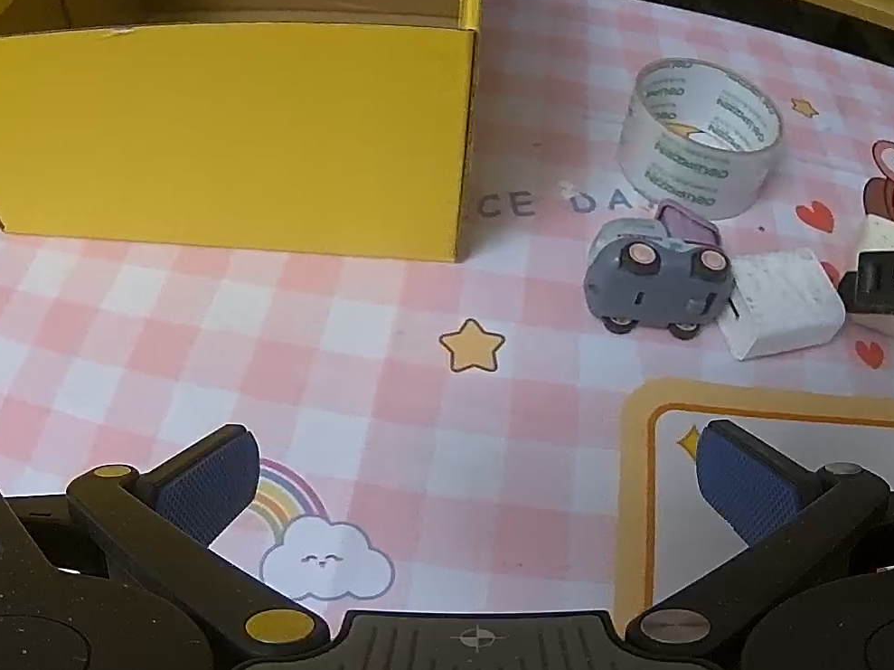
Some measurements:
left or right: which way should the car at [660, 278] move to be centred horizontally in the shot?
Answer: Left.
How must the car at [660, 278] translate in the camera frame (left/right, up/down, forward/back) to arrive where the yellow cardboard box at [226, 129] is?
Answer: Left by 16.7 centimetres, up by 5.7 centimetres and back by 2.0 centimetres.
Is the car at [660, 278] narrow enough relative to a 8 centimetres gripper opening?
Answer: Yep.
